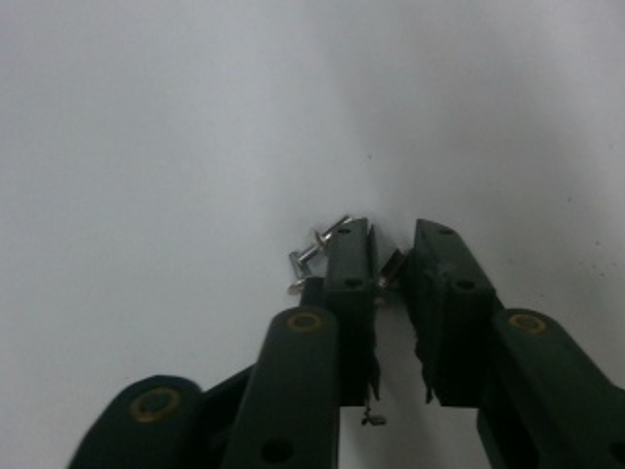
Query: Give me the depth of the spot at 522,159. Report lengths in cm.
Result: approximately 10.9 cm
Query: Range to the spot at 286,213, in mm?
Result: approximately 114 mm
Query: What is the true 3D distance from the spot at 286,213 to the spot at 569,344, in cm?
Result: approximately 7.4 cm
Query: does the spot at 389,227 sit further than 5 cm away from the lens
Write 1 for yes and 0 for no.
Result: 1
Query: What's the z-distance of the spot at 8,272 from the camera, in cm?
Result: approximately 11.9 cm
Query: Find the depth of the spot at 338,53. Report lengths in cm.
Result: approximately 11.4 cm
